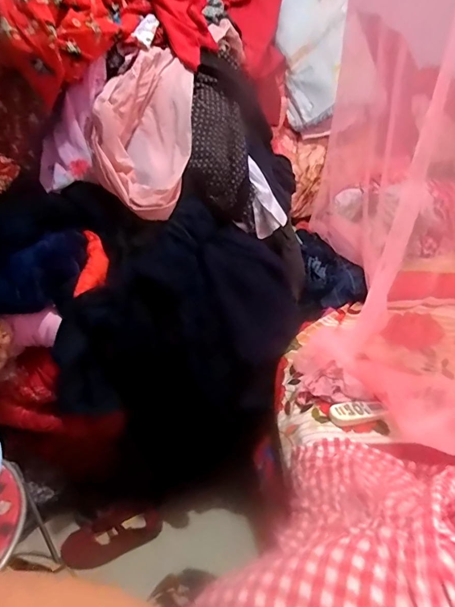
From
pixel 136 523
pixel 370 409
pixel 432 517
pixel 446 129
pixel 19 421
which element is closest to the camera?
pixel 432 517

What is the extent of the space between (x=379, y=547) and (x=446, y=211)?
3.763 ft

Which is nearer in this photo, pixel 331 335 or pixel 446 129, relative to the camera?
pixel 331 335

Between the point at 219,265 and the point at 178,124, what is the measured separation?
0.290 metres

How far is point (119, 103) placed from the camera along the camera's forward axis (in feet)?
2.500

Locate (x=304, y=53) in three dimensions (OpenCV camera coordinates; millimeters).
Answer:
(270, -875, 1434)

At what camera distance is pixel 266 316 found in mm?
909

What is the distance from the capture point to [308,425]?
700mm

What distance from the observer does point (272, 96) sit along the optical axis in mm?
1274

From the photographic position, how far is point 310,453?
0.644 meters

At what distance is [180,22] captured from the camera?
2.804 feet

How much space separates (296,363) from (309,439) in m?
0.185

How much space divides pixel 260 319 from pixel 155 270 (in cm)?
26.8

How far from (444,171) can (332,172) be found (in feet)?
1.504

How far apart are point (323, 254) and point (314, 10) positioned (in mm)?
998

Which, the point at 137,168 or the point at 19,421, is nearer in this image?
the point at 137,168

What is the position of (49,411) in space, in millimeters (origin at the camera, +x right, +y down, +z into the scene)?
(-397, 242, 882)

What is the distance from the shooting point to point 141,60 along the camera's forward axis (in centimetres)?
80.4

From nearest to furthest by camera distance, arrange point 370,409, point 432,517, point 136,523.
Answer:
point 432,517 → point 370,409 → point 136,523

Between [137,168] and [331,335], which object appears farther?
[331,335]

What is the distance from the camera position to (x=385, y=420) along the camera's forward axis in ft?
2.289

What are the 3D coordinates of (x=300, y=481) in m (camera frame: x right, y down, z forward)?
(0.116, 0.281, 0.619)

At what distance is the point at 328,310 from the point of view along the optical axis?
96.7 cm
